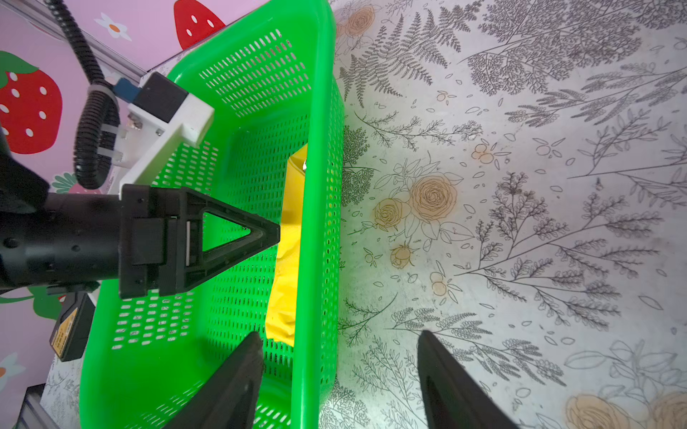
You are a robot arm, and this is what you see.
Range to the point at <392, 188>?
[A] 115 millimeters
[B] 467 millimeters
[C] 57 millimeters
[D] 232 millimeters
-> D
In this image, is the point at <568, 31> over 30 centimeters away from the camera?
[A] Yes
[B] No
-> B
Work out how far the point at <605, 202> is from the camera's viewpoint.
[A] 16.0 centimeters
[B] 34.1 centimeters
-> A
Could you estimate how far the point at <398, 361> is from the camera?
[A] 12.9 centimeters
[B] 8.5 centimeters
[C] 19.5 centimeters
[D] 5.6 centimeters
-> C
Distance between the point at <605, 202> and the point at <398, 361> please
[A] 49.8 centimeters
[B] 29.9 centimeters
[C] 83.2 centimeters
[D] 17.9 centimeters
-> D
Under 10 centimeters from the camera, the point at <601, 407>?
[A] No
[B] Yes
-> A
